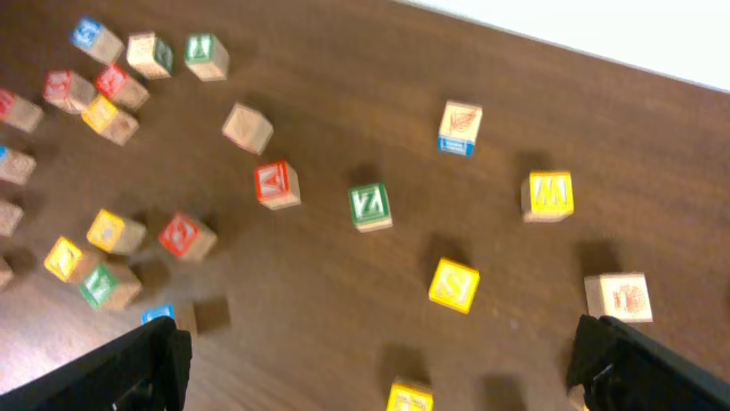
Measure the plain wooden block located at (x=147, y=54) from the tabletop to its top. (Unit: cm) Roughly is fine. approximately 3 cm
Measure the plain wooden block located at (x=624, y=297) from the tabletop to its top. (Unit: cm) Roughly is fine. approximately 3 cm
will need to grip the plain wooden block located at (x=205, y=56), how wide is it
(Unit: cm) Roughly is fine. approximately 4 cm
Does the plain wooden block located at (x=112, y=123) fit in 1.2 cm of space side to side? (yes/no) no
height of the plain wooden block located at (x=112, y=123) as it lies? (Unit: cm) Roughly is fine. approximately 3 cm
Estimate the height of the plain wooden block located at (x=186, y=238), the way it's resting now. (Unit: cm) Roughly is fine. approximately 3 cm
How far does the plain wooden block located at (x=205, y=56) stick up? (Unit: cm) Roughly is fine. approximately 3 cm
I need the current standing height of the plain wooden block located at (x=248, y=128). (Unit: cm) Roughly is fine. approximately 3 cm
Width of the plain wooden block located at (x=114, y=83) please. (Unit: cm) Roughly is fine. approximately 3 cm
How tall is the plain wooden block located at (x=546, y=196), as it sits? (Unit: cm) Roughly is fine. approximately 3 cm
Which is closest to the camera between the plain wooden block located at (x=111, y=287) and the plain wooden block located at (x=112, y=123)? the plain wooden block located at (x=111, y=287)
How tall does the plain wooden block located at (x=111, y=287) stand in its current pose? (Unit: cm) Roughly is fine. approximately 3 cm
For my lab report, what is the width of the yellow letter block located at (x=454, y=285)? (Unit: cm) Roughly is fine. approximately 3 cm
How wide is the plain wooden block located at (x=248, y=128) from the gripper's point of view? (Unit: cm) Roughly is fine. approximately 4 cm
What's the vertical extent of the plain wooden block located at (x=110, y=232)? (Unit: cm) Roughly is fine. approximately 3 cm
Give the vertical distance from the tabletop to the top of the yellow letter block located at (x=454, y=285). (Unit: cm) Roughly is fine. approximately 3 cm
